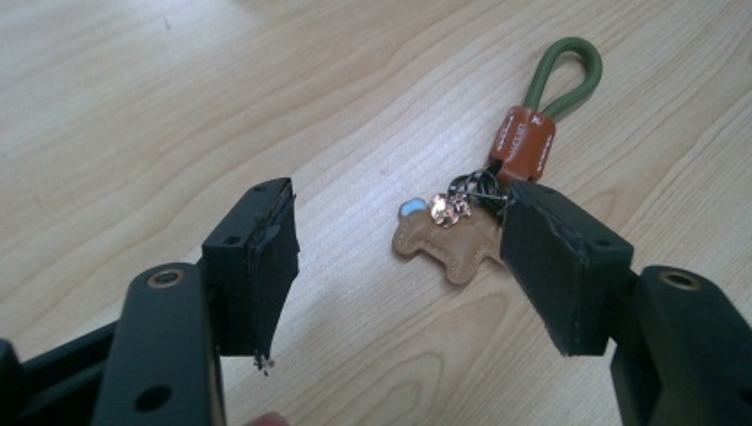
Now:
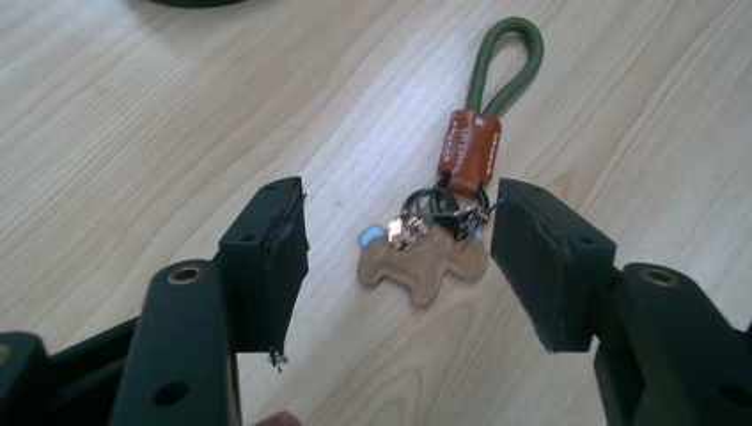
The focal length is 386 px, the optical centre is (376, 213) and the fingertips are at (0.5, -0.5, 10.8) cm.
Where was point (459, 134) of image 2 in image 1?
[514, 127]
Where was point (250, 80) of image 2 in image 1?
[315, 44]
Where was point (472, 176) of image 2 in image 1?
[522, 170]
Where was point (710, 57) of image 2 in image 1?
out of view
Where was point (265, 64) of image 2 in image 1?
[331, 33]
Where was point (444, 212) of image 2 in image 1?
[492, 195]
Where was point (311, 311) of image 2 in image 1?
[336, 272]
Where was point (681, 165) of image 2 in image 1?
[729, 204]
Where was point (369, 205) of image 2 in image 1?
[415, 178]
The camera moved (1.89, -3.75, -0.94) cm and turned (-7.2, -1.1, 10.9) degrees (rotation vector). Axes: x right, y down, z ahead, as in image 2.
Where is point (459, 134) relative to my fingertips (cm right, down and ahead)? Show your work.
Same point in image 1: (514, 127)
Lens distortion: small
With the camera's turn undone = (514, 127) rotated by (7.2, 1.1, -10.9) degrees = (504, 47)
Parallax in y = 47 - 134 = -87 px
Pixels from centre = 47 - 213 = -166 px
Depth = (focal length × move down - pixels from centre × move ahead) / parallax = (386 × (-3.75) - (-166) × (-0.94)) / (-87) = (-1447.5 - 156.04) / (-87) = -1603.54 / (-87) = 18.4 cm
Right of the camera = (x - centre x) × depth / focal length = (459 - 376) × 18.4 / 386 = 4.0 cm
Down from the camera = (y - centre y) × depth / focal length = (134 - 213) × 18.4 / 386 = -3.8 cm
From the fingertips = (right, down, depth) - fingertips = (4.0, -3.8, 18.4) - (0.5, -0.5, 10.8) = (3.5, -3.3, 7.6) cm
Between the fingers? no
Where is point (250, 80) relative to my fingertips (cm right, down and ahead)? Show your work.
Same point in image 1: (315, 44)
Lens distortion: small
With the camera's turn undone = (315, 44) rotated by (7.2, 1.1, -10.9) degrees = (281, -1)
Parallax in y = -1 - 80 = -81 px
Pixels from centre = -1 - 213 = -214 px
Depth = (focal length × move down - pixels from centre × move ahead) / parallax = (386 × (-3.75) - (-214) × (-0.94)) / (-81) = (-1447.5 - 201.16) / (-81) = -1648.66 / (-81) = 20.4 cm
Right of the camera = (x - centre x) × depth / focal length = (250 - 376) × 20.4 / 386 = -6.7 cm
Down from the camera = (y - centre y) × depth / focal length = (80 - 213) × 20.4 / 386 = -7.0 cm
From the fingertips = (right, down, depth) - fingertips = (-6.7, -7.0, 20.4) - (0.5, -0.5, 10.8) = (-7.2, -6.5, 9.6) cm
Between the fingers? no
